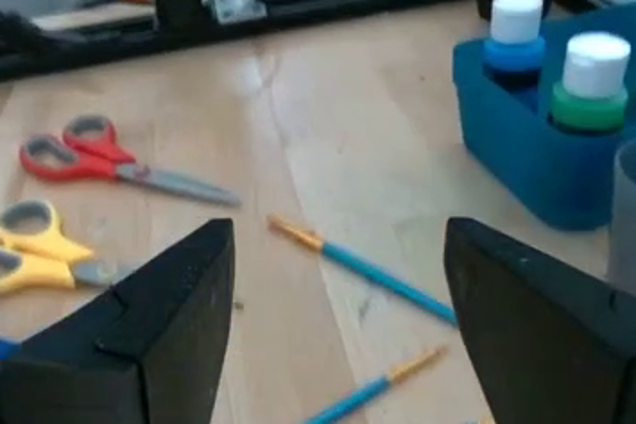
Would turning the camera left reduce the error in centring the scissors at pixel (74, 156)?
yes
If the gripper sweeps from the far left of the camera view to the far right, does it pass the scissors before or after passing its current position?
before
